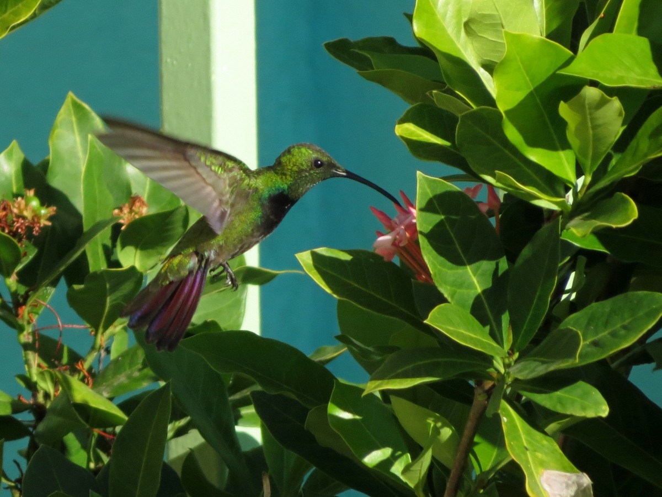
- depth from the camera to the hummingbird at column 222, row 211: 52.5 centimeters
